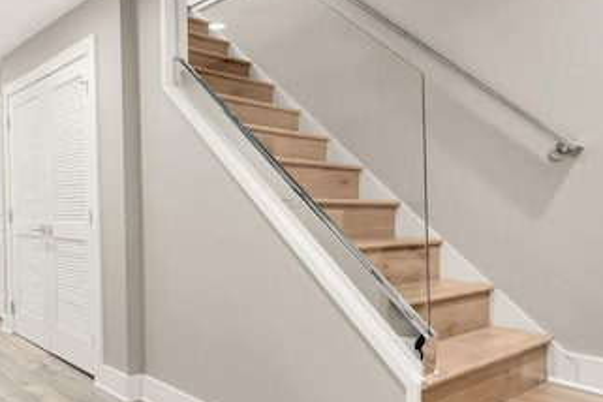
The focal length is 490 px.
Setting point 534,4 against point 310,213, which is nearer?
point 310,213

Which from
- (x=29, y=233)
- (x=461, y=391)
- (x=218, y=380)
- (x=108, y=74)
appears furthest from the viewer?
(x=29, y=233)

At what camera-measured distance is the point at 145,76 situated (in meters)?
2.80

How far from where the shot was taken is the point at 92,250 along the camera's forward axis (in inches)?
116

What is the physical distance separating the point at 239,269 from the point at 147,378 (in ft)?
3.54

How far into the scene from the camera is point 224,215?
94.3 inches

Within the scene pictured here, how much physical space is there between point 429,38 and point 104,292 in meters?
2.41

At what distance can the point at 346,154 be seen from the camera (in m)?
3.19

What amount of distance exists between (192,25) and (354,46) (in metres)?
0.95

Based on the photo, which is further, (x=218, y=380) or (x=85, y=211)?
(x=85, y=211)

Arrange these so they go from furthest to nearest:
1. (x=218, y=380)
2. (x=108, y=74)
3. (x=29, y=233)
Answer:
(x=29, y=233)
(x=108, y=74)
(x=218, y=380)

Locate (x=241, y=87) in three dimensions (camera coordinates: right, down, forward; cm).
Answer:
(-44, -76, 326)

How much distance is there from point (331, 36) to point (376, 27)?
27cm

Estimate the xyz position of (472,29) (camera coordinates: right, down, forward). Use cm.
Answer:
(80, -86, 272)

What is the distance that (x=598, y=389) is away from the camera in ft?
8.09

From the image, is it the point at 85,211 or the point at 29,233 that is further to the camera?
the point at 29,233

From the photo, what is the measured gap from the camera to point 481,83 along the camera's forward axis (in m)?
2.68

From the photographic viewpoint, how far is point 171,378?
8.68ft

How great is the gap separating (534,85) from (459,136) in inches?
15.0

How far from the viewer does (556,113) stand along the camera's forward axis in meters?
2.53

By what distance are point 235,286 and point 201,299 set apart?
286mm

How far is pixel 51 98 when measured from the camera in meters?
3.37

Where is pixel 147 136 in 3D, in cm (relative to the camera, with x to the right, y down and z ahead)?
(-95, -39, 281)
